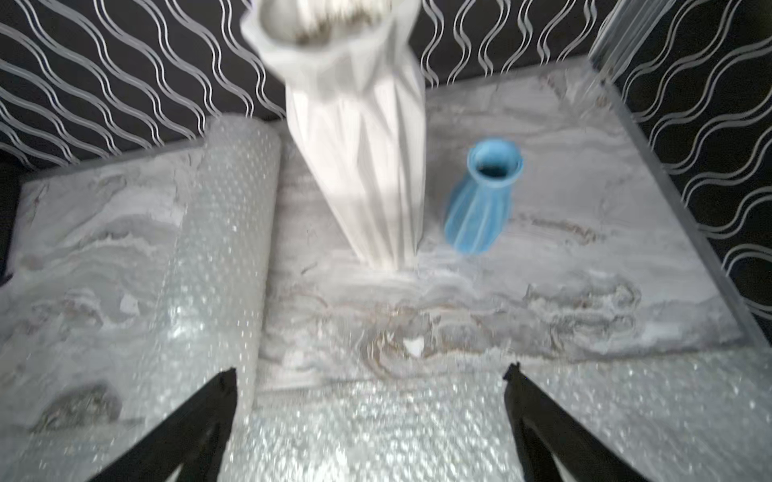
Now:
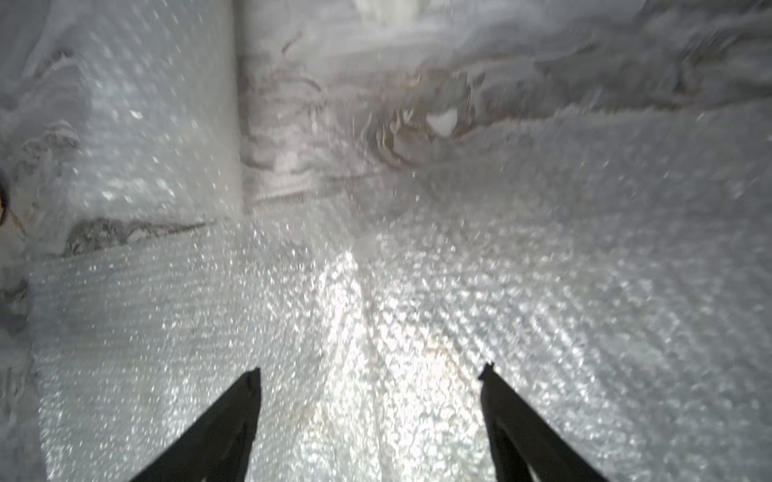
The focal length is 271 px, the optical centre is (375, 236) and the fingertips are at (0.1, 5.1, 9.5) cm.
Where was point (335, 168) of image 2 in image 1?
[333, 370]
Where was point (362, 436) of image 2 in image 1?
out of view
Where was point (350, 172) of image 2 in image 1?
[345, 375]
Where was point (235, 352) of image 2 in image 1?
out of view
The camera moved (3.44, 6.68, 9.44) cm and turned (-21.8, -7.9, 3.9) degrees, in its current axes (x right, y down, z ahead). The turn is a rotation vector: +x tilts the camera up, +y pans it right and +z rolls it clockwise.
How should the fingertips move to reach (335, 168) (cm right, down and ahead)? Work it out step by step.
Same point in image 1: (333, 370)
Lens distortion: small, but non-square pixels can throw off triangulation
Depth ≈ 21.3 cm
Right of the camera ≈ -3.1 cm
Down from the camera ≈ -5.0 cm
From the fingertips = (right, down, depth) - fingertips = (-3.1, -5.0, 21.3) - (0.1, 5.1, 9.5) = (-3.2, -10.1, 11.8) cm
If I closed now, would that point be between the fingertips? no
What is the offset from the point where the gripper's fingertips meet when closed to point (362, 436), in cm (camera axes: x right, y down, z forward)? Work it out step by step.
Same point in image 1: out of view, so can't triangulate
Depth ≈ 20.4 cm
Right of the camera ≈ -1.0 cm
Down from the camera ≈ 14.1 cm
From the fingertips = (right, down, depth) - fingertips = (-1.0, 14.1, 20.4) - (0.1, 5.1, 9.5) = (-1.1, 9.0, 10.9) cm
If I closed now, would that point be between the fingertips? no
